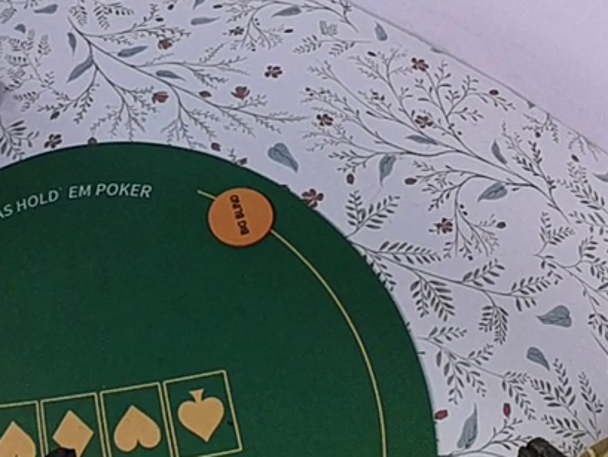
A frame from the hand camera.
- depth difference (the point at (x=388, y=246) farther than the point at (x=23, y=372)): 7.0 cm
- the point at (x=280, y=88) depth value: 44.9 cm
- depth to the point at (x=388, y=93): 45.6 cm
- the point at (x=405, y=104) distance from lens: 45.0 cm
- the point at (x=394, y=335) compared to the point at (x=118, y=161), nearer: the point at (x=394, y=335)
